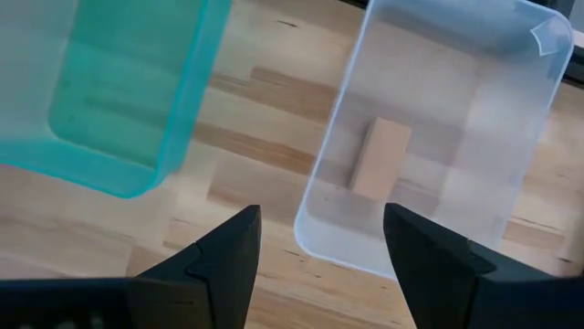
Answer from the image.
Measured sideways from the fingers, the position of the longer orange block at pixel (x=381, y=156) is 5.5 centimetres to the right.
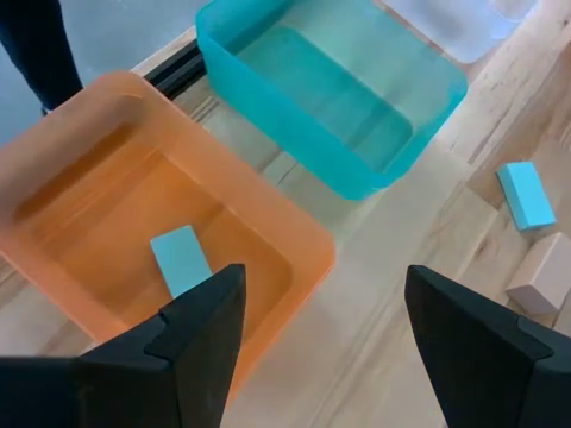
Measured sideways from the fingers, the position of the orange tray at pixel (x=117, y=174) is 14.5 centimetres to the left.
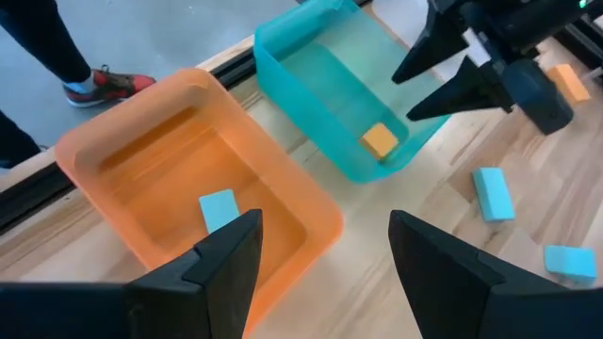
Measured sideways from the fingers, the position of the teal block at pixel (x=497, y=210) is 20.3 centimetres to the right.
